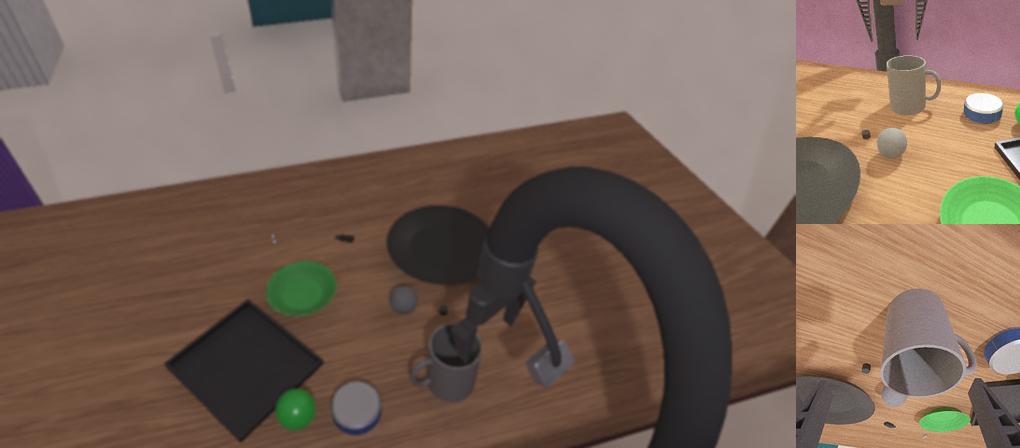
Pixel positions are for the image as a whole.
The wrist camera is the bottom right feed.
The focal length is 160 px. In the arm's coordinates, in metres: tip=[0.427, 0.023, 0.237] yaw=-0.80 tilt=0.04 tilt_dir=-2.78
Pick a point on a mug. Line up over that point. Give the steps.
Mug: at (923, 365)
Going straight down, the gripper lands at: (900, 290)
Error right in the image ≈ 0.032 m
Error up in the image ≈ -0.081 m
Image right, in the arm's axes = (cos(yaw), sin(yaw)) = (cos(-0.80), sin(-0.80)) = (0.697, -0.717)
Image up, in the arm's axes = (-sin(yaw), cos(yaw)) = (0.717, 0.697)
Move = error right × image right + error up × image up = 0.032 × (0.697, -0.717) + (-0.081) × (0.717, 0.697) = (-0.036, -0.079) m
Target = tip + move = (0.427, 0.023) + (-0.036, -0.079) = (0.391, -0.056) m
Length of the move = √((-0.036)² + (-0.079)²) = 0.087 m
Lined up before the move (within 0.02 m)? 0.087 ≥ 0.02, so no
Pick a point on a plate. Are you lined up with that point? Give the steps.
Plate: at (842, 404)
Going straight down, the gripper lands at: (900, 290)
Error right in the image ≈ -0.162 m
Error up in the image ≈ -0.315 m
Image right, in the arm's axes = (cos(yaw), sin(yaw)) = (cos(-0.80), sin(-0.80)) = (0.697, -0.717)
Image up, in the arm's axes = (-sin(yaw), cos(yaw)) = (0.717, 0.697)
Move = error right × image right + error up × image up = -0.162 × (0.697, -0.717) + (-0.315) × (0.717, 0.697) = (-0.339, -0.103) m
Target = tip + move = (0.427, 0.023) + (-0.339, -0.103) = (0.088, -0.080) m
Length of the move = √((-0.339)² + (-0.103)²) = 0.354 m
Lined up (within 0.02 m)? 0.354 ≥ 0.02, so no
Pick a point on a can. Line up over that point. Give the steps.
Can: at (1014, 350)
Going straight down, the gripper lands at: (900, 290)
Error right in the image ≈ 0.175 m
Error up in the image ≈ -0.081 m
Image right, in the arm's axes = (cos(yaw), sin(yaw)) = (cos(-0.80), sin(-0.80)) = (0.697, -0.717)
Image up, in the arm's axes = (-sin(yaw), cos(yaw)) = (0.717, 0.697)
Move = error right × image right + error up × image up = 0.175 × (0.697, -0.717) + (-0.081) × (0.717, 0.697) = (0.064, -0.182) m
Target = tip + move = (0.427, 0.023) + (0.064, -0.182) = (0.491, -0.159) m
Length of the move = √(0.064² + (-0.182)²) = 0.193 m
Lined up before the move (within 0.02 m)? 0.193 ≥ 0.02, so no
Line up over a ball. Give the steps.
Ball: at (892, 397)
Going straight down, the gripper lands at: (900, 290)
Error right in the image ≈ -0.019 m
Error up in the image ≈ -0.198 m
Image right, in the arm's axes = (cos(yaw), sin(yaw)) = (cos(-0.80), sin(-0.80)) = (0.697, -0.717)
Image up, in the arm's axes = (-sin(yaw), cos(yaw)) = (0.717, 0.697)
Move = error right × image right + error up × image up = -0.019 × (0.697, -0.717) + (-0.198) × (0.717, 0.697) = (-0.155, -0.124) m
Target = tip + move = (0.427, 0.023) + (-0.155, -0.124) = (0.272, -0.101) m
Length of the move = √((-0.155)² + (-0.124)²) = 0.198 m
Lined up before the move (within 0.02 m)? 0.198 ≥ 0.02, so no
